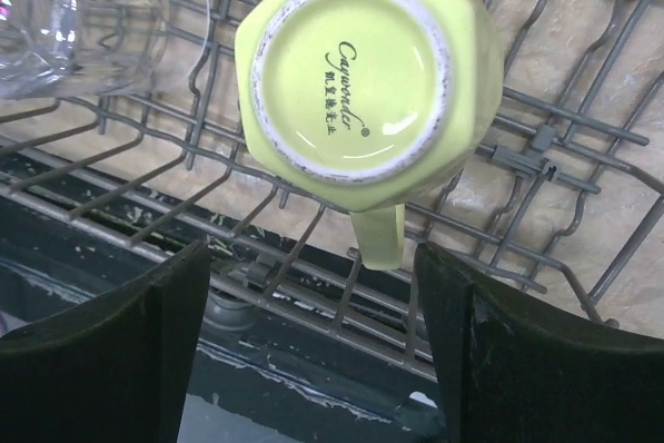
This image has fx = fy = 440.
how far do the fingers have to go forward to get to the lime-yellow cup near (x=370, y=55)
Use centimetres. About 0.8 cm.
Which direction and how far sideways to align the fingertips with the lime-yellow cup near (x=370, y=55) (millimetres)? I'd say 14 mm right.
